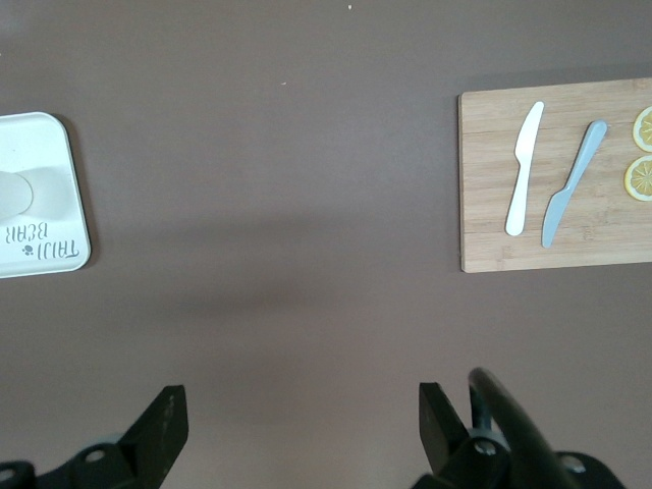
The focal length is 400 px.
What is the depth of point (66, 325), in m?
0.586
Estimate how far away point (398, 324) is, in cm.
56.9
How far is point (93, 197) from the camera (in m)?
0.553
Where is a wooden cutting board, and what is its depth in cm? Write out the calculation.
Pixel: (605, 226)
Edge pixels: (553, 85), (560, 266)
Apparent size = sqrt((560 - 553)^2 + (266 - 85)^2) = 181 px
True size ≈ 23.8 cm
Distance from the camera = focal length * true size / apparent size = 400 * 23.8 / 181 = 52.6 cm
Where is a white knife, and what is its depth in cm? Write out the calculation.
Pixel: (524, 152)
Edge pixels: (511, 234), (533, 104)
Apparent size = sqrt((533 - 511)^2 + (234 - 104)^2) = 132 px
True size ≈ 16.8 cm
Distance from the camera = focal length * true size / apparent size = 400 * 16.8 / 132 = 50.9 cm
